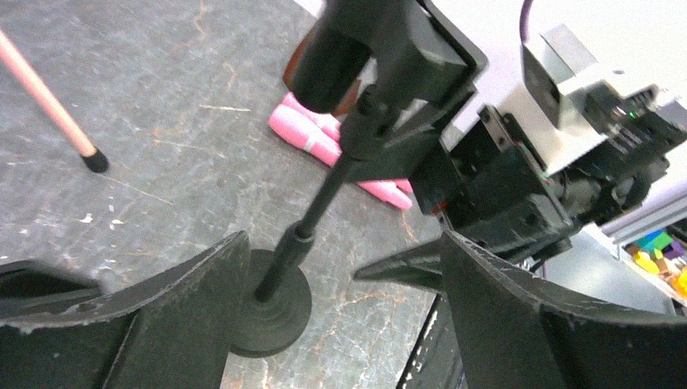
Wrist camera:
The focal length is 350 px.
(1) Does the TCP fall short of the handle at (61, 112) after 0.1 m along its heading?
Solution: yes
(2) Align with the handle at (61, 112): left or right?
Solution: left
